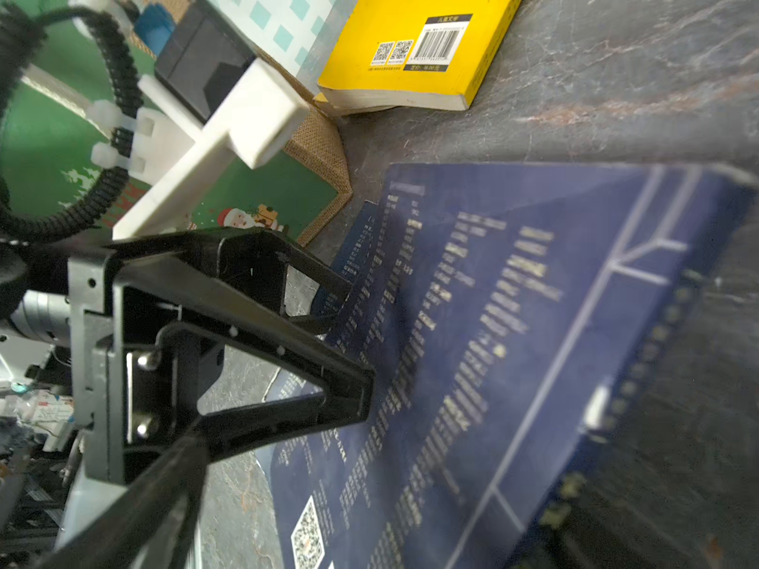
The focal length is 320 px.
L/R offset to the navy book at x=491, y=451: right: 3.5 cm
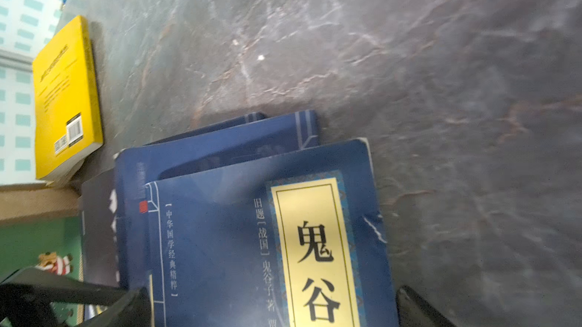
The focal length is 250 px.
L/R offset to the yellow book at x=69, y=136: left: 29.6 cm
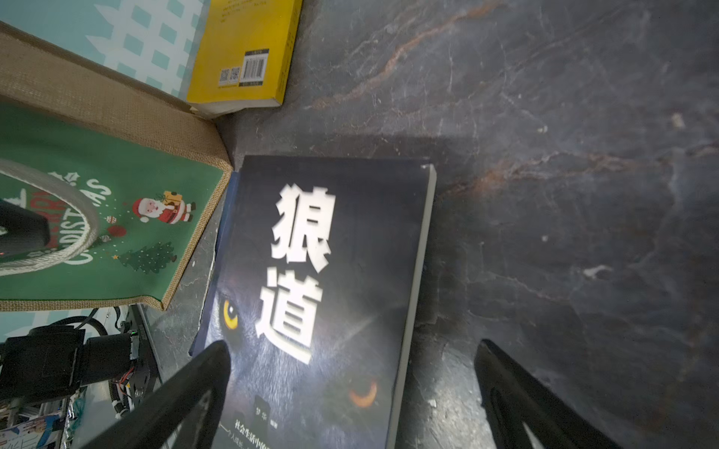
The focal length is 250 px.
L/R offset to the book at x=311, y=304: left: 2.5 cm
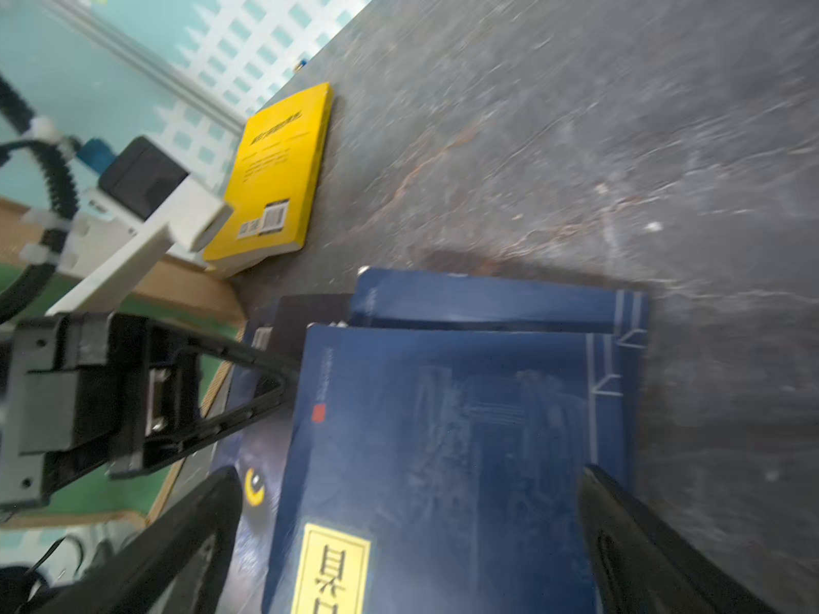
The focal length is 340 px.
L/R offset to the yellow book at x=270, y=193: left: 16.0 cm
